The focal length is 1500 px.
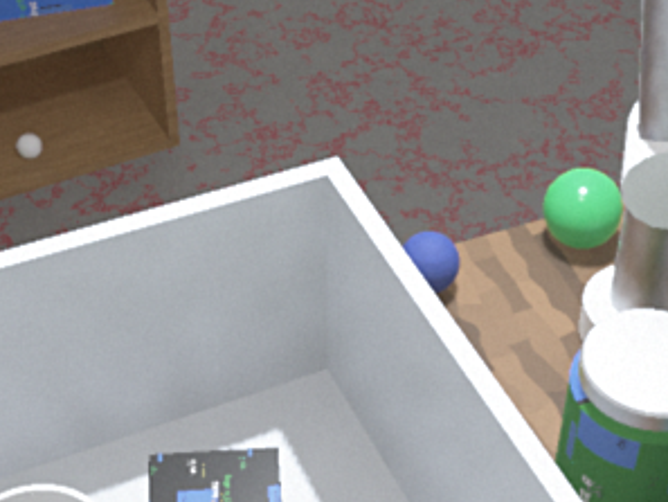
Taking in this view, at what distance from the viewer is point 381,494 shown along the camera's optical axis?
2.974 ft

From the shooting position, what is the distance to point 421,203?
2.283 meters

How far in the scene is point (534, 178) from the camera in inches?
91.63

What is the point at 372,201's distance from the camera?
228.5 centimetres

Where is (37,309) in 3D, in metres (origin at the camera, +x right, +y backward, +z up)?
(-0.164, -0.839, -0.033)

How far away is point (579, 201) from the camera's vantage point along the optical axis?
1033 millimetres

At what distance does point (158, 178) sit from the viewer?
2319 mm

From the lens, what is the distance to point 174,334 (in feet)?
2.948

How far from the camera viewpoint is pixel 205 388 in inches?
37.09

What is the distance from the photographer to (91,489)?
90.9 cm
